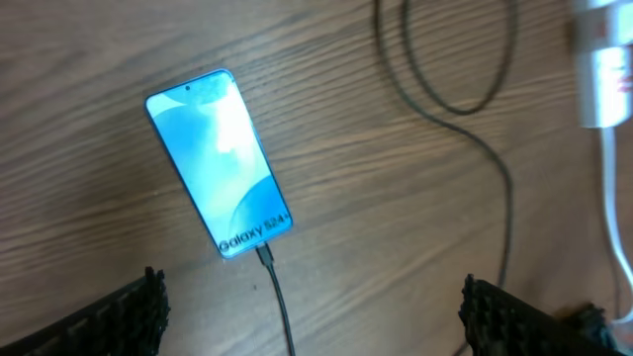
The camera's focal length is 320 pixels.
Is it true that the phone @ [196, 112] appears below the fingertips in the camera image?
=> No
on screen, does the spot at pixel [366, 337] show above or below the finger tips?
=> Below
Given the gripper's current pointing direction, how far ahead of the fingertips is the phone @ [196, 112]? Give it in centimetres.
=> 19.5 centimetres
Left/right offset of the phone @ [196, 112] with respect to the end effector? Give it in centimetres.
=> Left by 10.1 centimetres
